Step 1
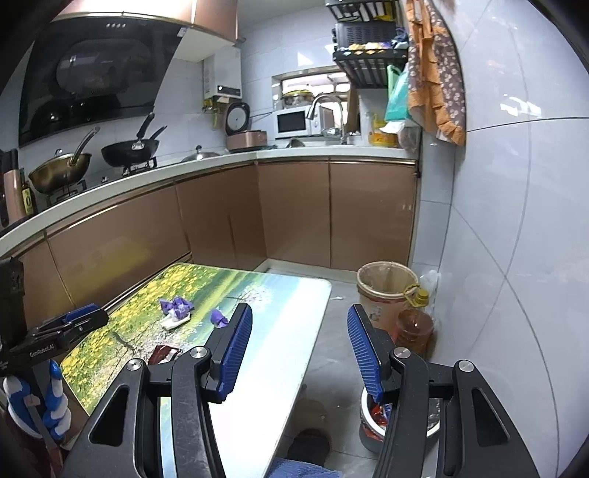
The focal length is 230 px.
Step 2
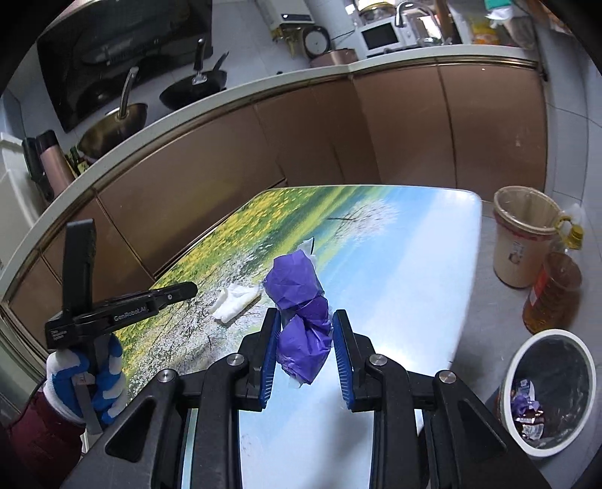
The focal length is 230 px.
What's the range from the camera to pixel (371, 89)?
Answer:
Roughly 34.4 inches from the viewpoint.
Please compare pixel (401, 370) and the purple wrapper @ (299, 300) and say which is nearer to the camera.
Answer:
Pixel (401, 370) is nearer.
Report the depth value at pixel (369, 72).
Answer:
Estimated at 31.7 inches.
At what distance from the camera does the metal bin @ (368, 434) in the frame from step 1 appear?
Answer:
Close to 15.3 inches.
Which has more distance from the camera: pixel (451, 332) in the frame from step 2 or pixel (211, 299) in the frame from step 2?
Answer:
Pixel (211, 299) in the frame from step 2 is further.
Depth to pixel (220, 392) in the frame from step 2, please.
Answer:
I'd estimate 2.3 inches.
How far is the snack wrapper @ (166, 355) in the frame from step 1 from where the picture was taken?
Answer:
The snack wrapper @ (166, 355) in the frame from step 1 sits about 13.6 inches away.
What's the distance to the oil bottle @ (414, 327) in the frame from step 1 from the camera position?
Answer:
Close to 28.2 inches.
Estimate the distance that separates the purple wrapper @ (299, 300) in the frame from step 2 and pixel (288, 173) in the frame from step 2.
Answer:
Just about 31.1 inches.
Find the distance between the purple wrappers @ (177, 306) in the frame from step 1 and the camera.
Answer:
Looks like 18.8 inches.
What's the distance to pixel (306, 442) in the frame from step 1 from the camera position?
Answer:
About 18.4 inches from the camera.
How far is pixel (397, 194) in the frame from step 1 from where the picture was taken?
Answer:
Maybe 41.0 inches.
